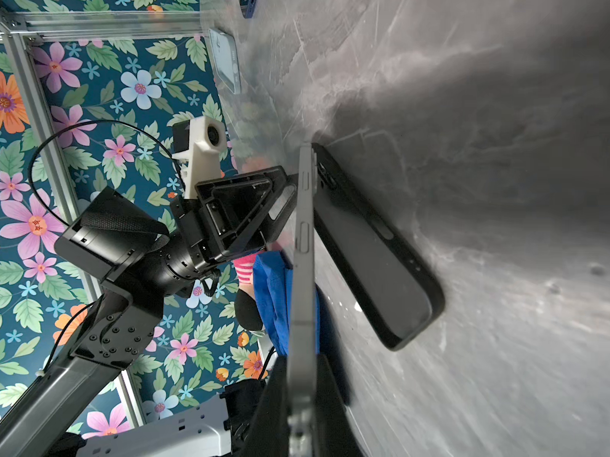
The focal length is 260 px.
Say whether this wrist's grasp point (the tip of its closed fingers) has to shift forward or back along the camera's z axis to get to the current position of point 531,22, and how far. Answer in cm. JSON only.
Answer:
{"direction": "back", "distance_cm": 1.7}

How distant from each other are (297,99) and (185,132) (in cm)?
11.7

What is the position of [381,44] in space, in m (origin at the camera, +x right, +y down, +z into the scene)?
(0.039, -0.089, 0.130)

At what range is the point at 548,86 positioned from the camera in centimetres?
7.9

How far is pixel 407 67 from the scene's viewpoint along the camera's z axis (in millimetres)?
121

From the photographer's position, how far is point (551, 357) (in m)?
0.10

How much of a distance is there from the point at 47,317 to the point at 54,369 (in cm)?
51.6

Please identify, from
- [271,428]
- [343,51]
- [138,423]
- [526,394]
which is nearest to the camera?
[271,428]

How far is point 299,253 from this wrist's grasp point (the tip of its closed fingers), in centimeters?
3.9

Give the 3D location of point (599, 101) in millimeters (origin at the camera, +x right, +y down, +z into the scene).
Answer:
(80, -33, 71)

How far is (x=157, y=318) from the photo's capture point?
0.26 metres

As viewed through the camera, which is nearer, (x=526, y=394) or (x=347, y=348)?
(x=526, y=394)

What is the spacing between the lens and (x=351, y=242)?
18.8cm

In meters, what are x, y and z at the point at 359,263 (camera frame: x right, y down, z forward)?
(0.039, 0.023, 0.185)

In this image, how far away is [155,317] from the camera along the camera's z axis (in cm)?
25.6

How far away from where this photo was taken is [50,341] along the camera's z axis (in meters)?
0.60

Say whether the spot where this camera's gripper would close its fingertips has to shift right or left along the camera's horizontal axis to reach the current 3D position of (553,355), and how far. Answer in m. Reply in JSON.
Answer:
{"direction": "right", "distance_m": 0.094}

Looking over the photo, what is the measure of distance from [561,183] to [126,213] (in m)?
0.29

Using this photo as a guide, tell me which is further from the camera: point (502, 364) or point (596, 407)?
point (502, 364)

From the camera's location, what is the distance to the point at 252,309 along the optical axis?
0.53 m

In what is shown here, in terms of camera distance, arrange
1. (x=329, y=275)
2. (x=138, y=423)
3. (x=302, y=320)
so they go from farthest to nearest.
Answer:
(x=138, y=423)
(x=329, y=275)
(x=302, y=320)

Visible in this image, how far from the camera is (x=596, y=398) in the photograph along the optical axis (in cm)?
8.9

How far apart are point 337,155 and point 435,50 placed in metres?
0.10

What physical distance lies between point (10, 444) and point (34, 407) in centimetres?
3.7

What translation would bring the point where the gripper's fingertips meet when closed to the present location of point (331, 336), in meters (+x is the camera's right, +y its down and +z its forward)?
(0.035, 0.074, 0.216)
